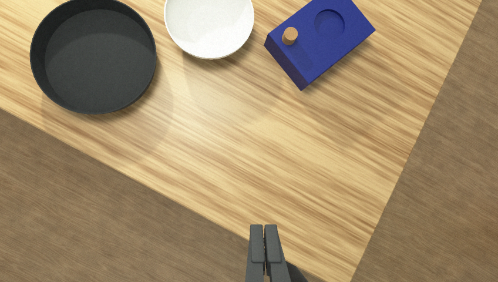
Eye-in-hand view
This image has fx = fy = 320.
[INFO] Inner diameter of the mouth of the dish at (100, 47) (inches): 5.5
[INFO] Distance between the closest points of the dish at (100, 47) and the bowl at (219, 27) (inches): 0.7
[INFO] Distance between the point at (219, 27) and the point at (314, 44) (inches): 4.9
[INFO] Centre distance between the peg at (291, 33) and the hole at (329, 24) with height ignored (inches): 2.2
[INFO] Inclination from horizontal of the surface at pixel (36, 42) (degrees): 79
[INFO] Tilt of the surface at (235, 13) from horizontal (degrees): 38
